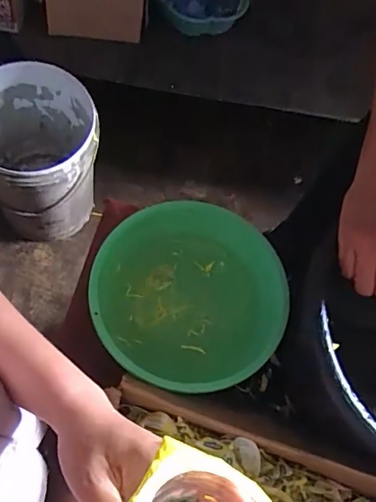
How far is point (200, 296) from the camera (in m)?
0.572
